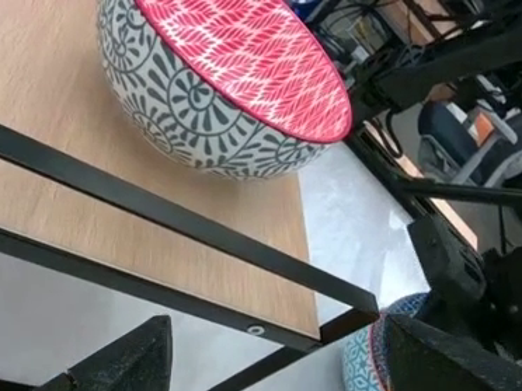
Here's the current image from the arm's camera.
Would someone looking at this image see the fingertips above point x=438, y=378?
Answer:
Yes.
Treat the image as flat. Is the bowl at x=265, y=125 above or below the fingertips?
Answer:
Above.
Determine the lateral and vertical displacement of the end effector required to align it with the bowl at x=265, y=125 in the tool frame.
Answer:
0.001 m to the left, then 0.044 m up.
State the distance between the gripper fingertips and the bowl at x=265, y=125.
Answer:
~0.081 m.
